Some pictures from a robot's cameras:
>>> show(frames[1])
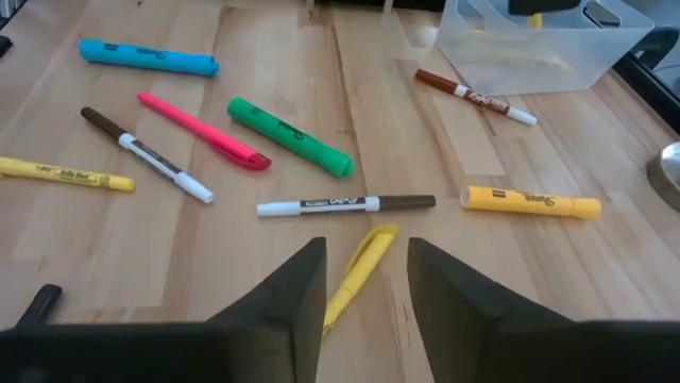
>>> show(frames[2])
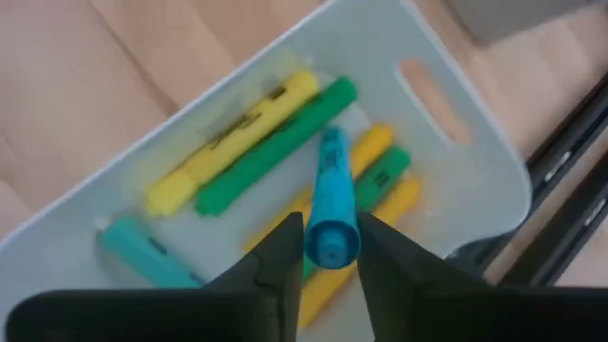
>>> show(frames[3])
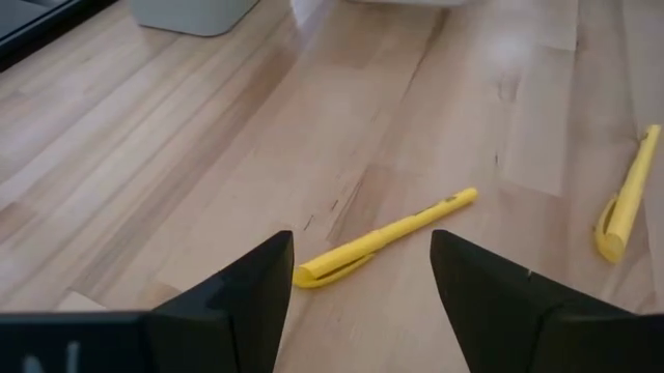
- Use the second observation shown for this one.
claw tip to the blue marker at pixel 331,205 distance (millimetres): 12
